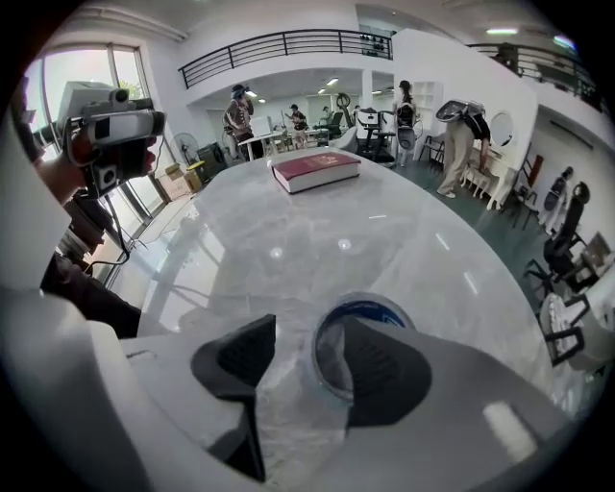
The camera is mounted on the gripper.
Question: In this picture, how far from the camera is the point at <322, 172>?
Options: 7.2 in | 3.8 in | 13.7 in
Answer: 13.7 in

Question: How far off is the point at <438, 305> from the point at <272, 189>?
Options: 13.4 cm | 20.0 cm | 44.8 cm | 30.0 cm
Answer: 44.8 cm

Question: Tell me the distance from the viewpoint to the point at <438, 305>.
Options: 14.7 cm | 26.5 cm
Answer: 14.7 cm

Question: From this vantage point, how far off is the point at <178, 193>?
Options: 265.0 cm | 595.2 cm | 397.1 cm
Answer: 265.0 cm

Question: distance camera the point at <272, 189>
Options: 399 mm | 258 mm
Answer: 399 mm

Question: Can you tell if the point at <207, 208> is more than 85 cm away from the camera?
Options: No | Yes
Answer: No

